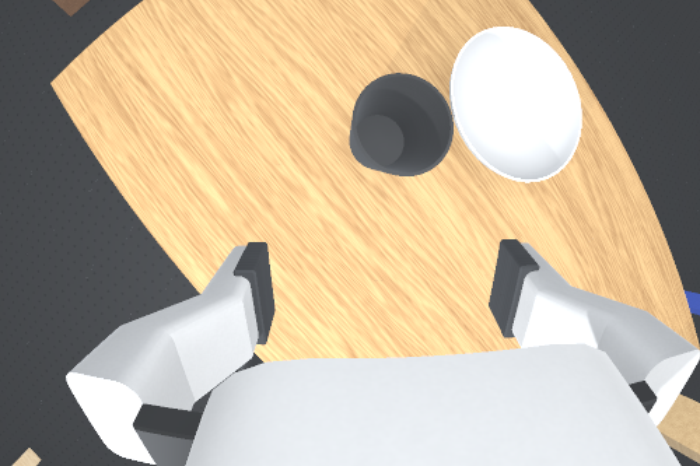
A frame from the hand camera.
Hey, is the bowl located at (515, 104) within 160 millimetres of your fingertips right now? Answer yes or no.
no
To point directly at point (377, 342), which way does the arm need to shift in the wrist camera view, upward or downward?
down
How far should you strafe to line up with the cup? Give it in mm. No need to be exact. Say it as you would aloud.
right by forty-three millimetres
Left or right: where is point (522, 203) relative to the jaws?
right
